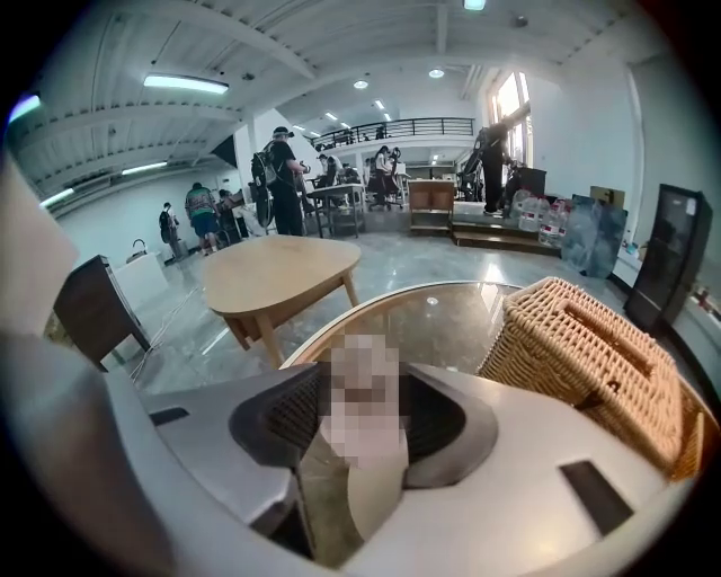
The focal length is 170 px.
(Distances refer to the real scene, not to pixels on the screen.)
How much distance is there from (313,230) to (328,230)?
371 mm

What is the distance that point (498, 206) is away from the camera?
239.4 centimetres

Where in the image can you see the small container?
(363, 411)

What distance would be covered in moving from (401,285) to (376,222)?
1.917 m

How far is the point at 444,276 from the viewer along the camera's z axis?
1.315m

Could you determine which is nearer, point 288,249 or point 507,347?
point 507,347

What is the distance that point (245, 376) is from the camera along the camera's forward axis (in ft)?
2.160

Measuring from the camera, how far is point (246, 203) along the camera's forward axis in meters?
3.549

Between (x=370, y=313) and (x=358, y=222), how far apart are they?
275.7 centimetres

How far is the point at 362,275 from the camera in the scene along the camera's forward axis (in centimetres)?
146.2

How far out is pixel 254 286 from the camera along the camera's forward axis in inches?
16.11

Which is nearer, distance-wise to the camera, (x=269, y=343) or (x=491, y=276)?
(x=269, y=343)

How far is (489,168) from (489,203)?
23.53 inches

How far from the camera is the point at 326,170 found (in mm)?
3041

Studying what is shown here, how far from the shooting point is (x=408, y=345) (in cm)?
30.7

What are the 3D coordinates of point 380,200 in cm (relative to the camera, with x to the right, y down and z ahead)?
(32.5, -163.8, 313.8)

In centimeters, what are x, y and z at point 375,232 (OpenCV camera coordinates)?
(20.7, -87.4, 285.0)

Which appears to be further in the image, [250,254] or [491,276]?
[491,276]
